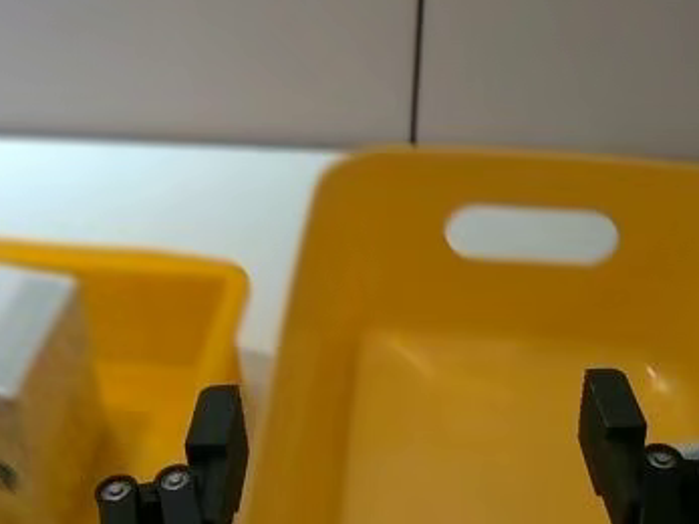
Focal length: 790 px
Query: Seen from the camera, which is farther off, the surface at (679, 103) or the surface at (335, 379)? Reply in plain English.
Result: The surface at (679, 103) is further.
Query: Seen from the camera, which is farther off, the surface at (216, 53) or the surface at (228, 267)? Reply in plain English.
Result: The surface at (216, 53) is further.
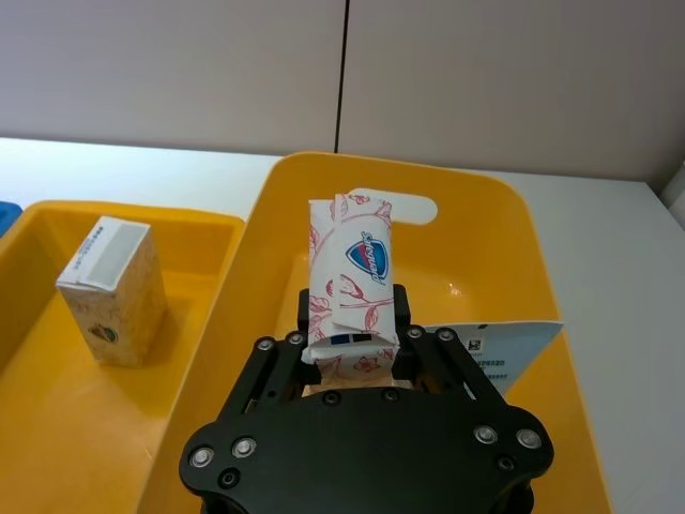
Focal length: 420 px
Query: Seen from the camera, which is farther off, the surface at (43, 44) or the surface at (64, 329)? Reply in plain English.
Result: The surface at (43, 44) is further.
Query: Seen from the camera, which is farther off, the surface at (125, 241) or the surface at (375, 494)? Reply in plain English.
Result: The surface at (125, 241) is further.
